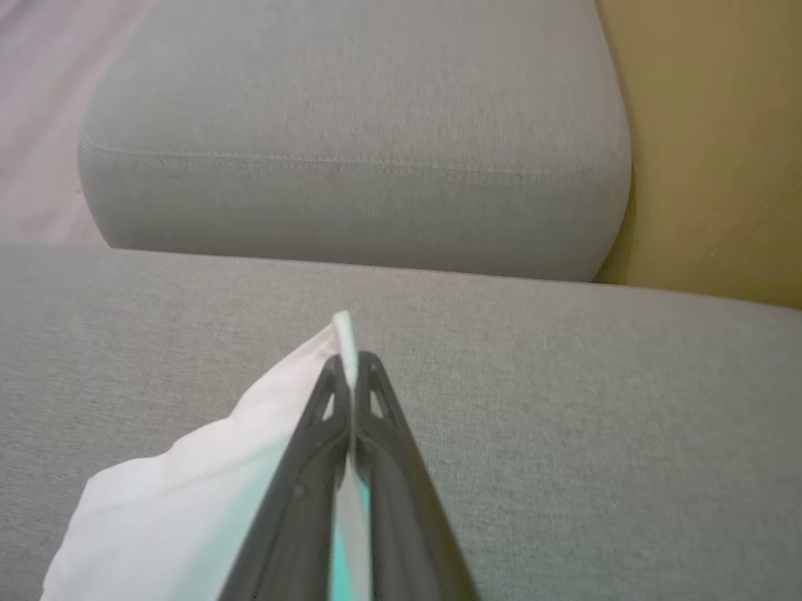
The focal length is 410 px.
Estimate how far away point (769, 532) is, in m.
0.171
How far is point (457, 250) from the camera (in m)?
0.396
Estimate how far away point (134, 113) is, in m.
0.413
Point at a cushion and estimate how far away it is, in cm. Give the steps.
Location: (375, 132)
Opposite edges: (81, 140), (628, 140)
Size in pixels = 628 - 81 = 547 px
True size ~ 52.2 cm
Distance = focal length * true size / size in pixels = 410 * 52.2 / 547 = 39.1 cm
